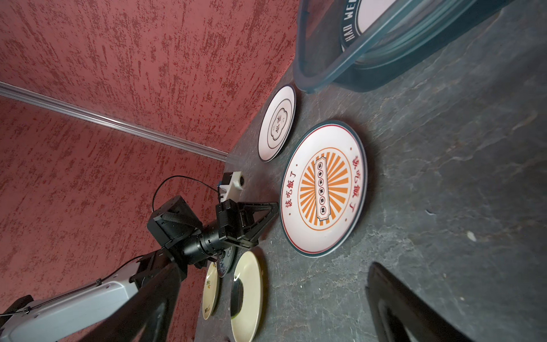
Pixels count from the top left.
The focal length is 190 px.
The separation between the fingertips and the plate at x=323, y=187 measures 7.8 inches.
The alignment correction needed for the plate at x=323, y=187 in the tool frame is 3.1 inches right and 2.4 inches down.
